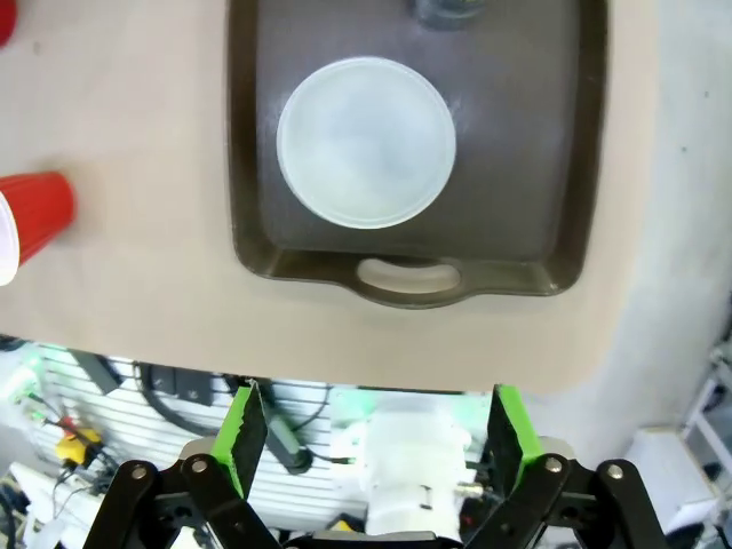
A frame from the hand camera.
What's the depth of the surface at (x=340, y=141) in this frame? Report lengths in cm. I'd say 29.9 centimeters.
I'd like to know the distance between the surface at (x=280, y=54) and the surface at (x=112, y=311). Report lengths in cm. Roughly 31.7 centimeters in a straight line.
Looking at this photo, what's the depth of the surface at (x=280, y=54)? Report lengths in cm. Close to 28.2 centimeters.
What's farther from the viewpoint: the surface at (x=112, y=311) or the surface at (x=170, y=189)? The surface at (x=112, y=311).
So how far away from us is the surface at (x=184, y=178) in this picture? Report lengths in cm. 33.1 centimeters from the camera.
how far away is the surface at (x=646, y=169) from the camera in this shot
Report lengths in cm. Roughly 30.1 centimeters from the viewpoint.
